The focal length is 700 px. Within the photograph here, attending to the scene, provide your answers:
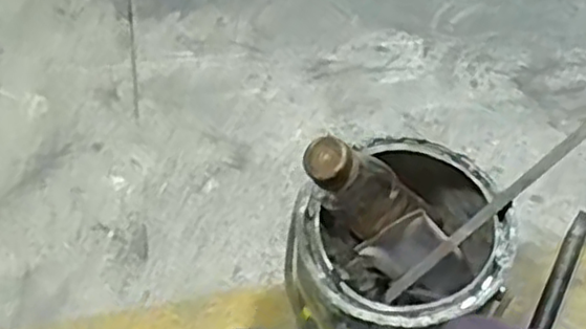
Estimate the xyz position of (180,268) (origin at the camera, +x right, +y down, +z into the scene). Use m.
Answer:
(-0.104, 0.097, 0.657)

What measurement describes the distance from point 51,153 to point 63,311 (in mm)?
185

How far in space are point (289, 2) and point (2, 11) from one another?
13.82 inches

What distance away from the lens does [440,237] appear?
0.532 m

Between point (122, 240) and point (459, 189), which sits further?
point (122, 240)

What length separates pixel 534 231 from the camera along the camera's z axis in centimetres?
67.9

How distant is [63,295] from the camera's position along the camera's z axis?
2.089ft

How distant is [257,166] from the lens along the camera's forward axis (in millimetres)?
729

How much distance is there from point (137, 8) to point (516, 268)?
21.12 inches

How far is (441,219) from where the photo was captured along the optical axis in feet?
1.998

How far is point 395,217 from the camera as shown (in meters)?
0.522

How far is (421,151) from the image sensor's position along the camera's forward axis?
553 millimetres

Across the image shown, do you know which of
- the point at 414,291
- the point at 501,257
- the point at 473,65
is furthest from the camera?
the point at 473,65

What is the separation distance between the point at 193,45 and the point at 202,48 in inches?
0.48

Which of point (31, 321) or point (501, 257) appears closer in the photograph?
point (501, 257)

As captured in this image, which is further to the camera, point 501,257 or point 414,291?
point 414,291

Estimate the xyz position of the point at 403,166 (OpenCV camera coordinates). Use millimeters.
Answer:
(95, 1, 607)

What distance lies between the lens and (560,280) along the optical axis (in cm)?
62.5

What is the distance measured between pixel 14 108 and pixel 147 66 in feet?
0.494

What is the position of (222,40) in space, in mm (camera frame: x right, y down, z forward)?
(-84, -148, 838)

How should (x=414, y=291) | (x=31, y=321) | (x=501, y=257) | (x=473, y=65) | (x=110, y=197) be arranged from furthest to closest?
(x=473, y=65), (x=110, y=197), (x=31, y=321), (x=414, y=291), (x=501, y=257)

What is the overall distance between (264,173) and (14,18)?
1.263 ft

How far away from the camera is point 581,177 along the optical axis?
2.347ft
